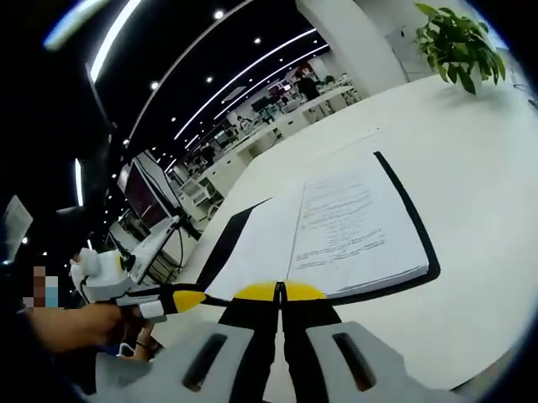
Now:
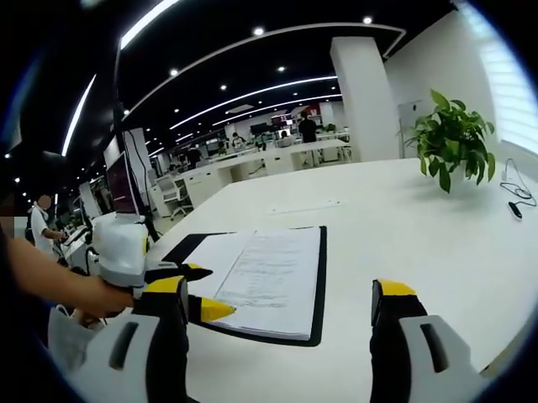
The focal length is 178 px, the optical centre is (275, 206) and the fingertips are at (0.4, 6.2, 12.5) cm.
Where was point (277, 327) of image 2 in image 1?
[386, 271]
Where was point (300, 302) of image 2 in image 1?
[398, 230]
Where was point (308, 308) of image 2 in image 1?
[413, 232]
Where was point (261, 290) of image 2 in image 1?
[345, 235]
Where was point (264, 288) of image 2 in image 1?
[347, 232]
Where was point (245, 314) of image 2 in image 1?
[338, 271]
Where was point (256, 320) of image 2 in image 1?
[356, 272]
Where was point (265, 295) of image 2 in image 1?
[351, 239]
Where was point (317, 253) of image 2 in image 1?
[386, 176]
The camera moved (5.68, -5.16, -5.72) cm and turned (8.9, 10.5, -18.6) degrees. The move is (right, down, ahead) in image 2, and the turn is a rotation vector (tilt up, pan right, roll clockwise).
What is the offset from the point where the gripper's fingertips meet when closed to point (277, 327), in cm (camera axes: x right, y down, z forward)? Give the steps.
In image 1: (386, 271)
Lens distortion: too large to triangulate
Estimated depth ≈ 21.3 cm
Right of the camera ≈ 0.3 cm
Down from the camera ≈ 17.4 cm
Offset = (right, down, depth) - fingertips = (0.3, 17.4, 21.3) - (0.4, 6.2, 12.5) = (-0.1, 11.2, 8.8) cm
Between the fingers? no
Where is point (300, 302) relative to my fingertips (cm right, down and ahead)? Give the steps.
In image 1: (398, 230)
Lens distortion: too large to triangulate
Estimated depth ≈ 24.9 cm
Right of the camera ≈ 3.8 cm
Down from the camera ≈ 15.1 cm
Offset = (right, down, depth) - fingertips = (3.8, 15.1, 24.9) - (0.4, 6.2, 12.5) = (3.4, 8.9, 12.4) cm
Between the fingers? no
